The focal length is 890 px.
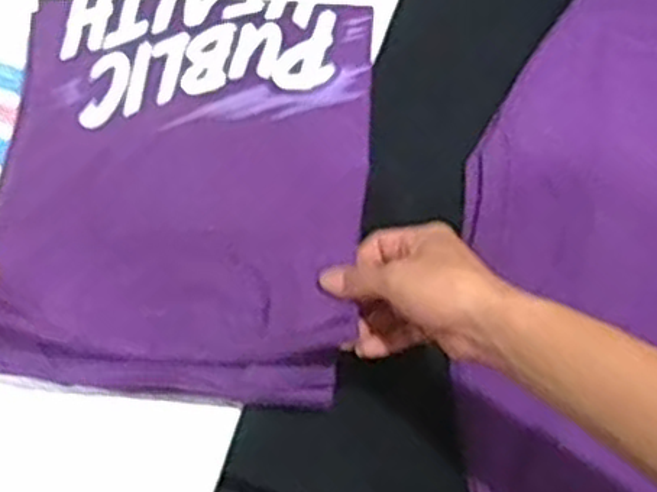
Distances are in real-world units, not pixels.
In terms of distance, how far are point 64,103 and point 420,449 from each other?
396mm

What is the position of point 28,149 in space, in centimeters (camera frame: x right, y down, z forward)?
(-24.1, -7.7, 70.2)

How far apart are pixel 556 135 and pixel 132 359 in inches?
15.99

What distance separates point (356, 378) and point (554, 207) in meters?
0.229

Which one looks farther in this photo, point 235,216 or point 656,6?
point 656,6

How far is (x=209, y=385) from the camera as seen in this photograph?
0.643m

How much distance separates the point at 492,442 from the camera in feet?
2.183

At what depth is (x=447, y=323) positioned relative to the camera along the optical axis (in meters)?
0.551

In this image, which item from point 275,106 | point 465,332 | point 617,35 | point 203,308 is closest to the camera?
point 465,332

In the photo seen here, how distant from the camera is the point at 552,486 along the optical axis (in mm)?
657

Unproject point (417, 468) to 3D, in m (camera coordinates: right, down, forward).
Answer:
(0.067, 0.167, 0.667)

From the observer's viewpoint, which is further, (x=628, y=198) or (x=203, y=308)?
(x=628, y=198)

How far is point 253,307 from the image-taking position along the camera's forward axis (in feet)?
2.050

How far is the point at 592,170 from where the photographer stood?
0.767 meters

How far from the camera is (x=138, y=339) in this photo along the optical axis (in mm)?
616

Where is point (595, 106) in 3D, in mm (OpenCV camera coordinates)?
(232, -122, 788)

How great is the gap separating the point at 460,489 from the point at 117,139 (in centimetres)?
37.4

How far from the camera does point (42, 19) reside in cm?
75.2

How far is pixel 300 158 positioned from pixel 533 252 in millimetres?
212

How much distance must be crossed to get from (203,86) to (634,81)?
0.382 metres

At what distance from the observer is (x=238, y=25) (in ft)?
2.397

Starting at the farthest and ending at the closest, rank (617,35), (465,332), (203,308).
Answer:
(617,35)
(203,308)
(465,332)

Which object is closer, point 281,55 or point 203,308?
point 203,308
